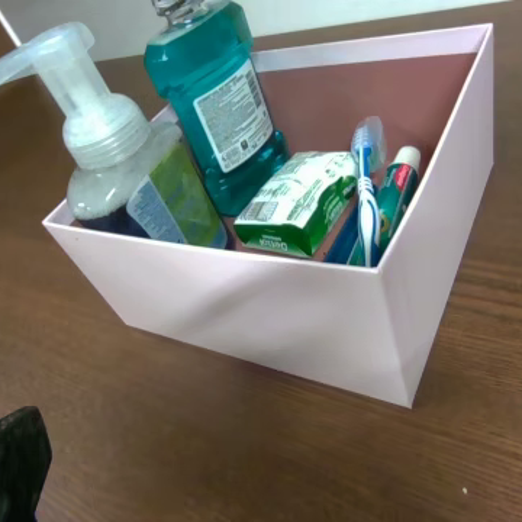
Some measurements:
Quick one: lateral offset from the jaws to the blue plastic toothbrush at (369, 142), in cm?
Right by 6.1 cm.

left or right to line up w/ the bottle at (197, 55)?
Left.

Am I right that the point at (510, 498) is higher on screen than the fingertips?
No.

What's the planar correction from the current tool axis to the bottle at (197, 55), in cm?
Left by 4.8 cm / up by 6.6 cm.

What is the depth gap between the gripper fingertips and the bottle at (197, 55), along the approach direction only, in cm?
24.1 cm.

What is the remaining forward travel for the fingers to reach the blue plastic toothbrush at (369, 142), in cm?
24.1 cm.

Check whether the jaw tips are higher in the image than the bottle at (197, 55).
No.

